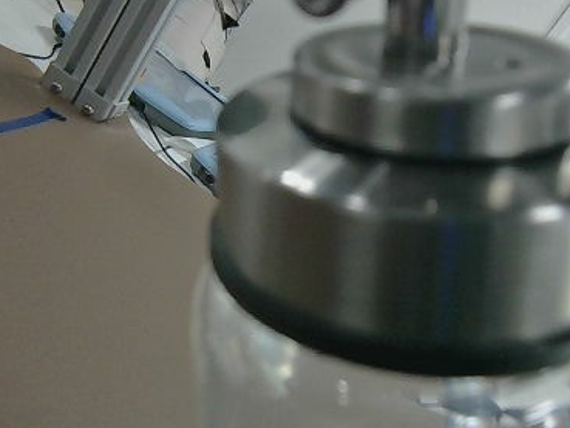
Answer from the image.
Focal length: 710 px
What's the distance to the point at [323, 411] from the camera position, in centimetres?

26.4 centimetres, roughly.

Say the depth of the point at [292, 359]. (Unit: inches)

11.4 inches from the camera.

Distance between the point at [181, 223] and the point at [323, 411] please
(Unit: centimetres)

~32.5 centimetres

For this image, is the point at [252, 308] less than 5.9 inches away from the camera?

No.

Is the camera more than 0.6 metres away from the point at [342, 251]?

No.

